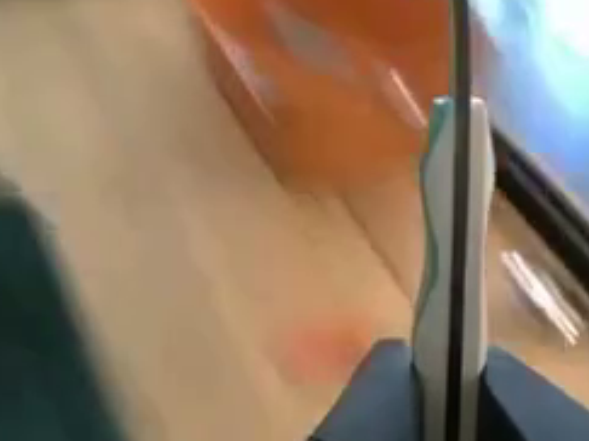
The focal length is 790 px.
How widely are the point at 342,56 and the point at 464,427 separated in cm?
49.3

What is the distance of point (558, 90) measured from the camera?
214.2 centimetres

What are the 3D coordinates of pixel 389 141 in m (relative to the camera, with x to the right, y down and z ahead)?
(0.055, -0.045, 0.448)

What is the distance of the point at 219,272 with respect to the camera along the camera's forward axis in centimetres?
41.1

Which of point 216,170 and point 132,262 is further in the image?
point 216,170

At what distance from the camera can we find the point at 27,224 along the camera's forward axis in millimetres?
327

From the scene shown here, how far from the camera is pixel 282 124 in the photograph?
0.428 meters

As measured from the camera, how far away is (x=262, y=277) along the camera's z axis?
1.345 ft

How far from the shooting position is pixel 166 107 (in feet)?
1.683

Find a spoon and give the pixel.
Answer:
(444, 241)

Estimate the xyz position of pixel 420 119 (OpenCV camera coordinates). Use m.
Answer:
(0.073, -0.057, 0.446)

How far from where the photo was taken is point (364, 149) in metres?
0.445

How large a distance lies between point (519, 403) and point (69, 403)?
294 mm

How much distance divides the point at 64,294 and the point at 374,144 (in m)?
0.206

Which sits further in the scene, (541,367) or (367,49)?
(367,49)

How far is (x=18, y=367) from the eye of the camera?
0.354 meters

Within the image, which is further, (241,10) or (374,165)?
(241,10)

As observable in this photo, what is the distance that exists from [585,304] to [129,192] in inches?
10.15
